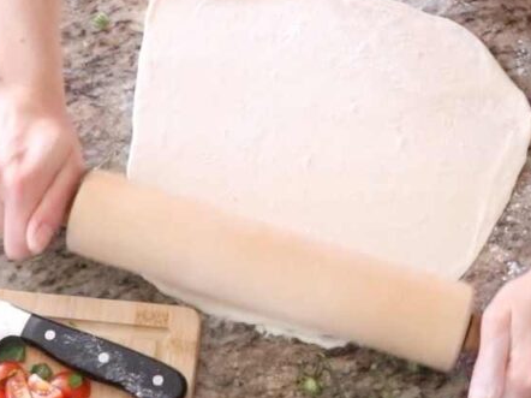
Operator: Find the distance between the rolled out pizza dough located at (324, 117) and the camera. Report lengths in inches.
Robot: 44.4 in
Operator: Between the wooden rolling pin located at (279, 277) and the rolled out pizza dough located at (324, 117), what's the distance? Report lengths in inches.
Robot: 5.6 in
Operator: How wide should I open the fingers to get around the wooden rolling pin located at (279, 277)? Report lengths in inches.
Robot: 2.1 in
